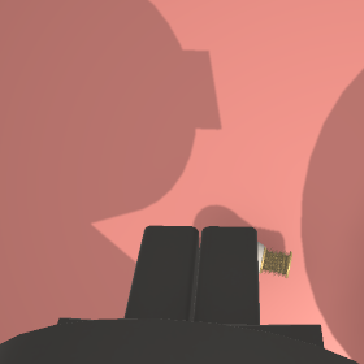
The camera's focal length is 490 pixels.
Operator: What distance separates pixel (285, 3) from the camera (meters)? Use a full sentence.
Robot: Pixel (285, 3) appears at a camera distance of 0.213 meters.
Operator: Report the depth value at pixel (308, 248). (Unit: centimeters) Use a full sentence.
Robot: The camera is separated from pixel (308, 248) by 21.0 centimeters.
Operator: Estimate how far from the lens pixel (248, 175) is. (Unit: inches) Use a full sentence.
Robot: Relative to the camera, pixel (248, 175) sits at a depth of 8.5 inches.
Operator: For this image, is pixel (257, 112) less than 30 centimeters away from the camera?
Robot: yes
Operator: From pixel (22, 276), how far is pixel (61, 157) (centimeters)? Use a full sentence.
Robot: The distance of pixel (22, 276) from pixel (61, 157) is about 6.2 centimeters.
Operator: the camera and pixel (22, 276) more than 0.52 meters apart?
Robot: no
